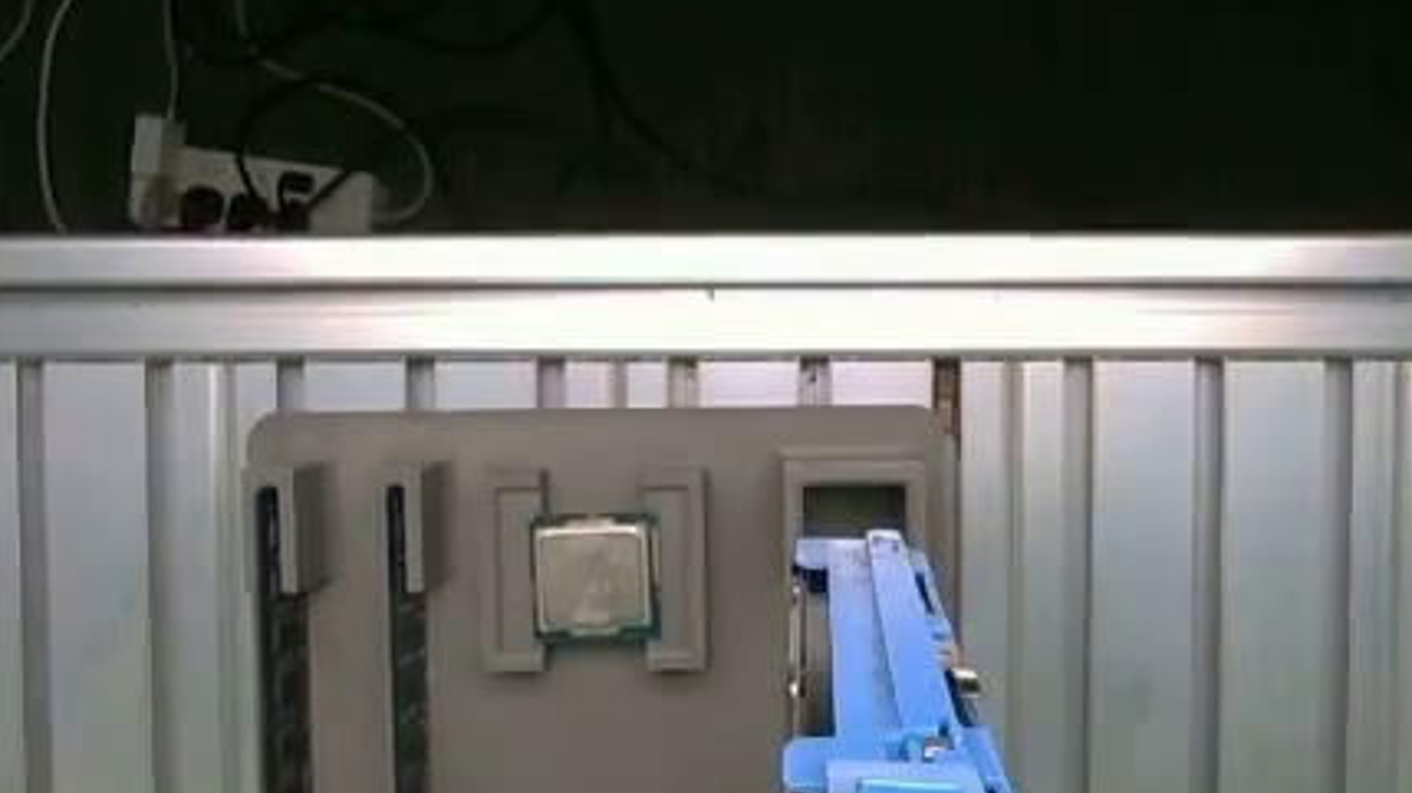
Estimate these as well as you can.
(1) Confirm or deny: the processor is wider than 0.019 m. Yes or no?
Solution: Yes.
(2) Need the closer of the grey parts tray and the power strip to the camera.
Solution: The grey parts tray.
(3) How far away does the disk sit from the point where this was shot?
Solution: 0.162 m.
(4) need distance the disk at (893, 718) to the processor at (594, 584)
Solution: 0.228 m.
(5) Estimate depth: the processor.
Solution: 0.377 m.
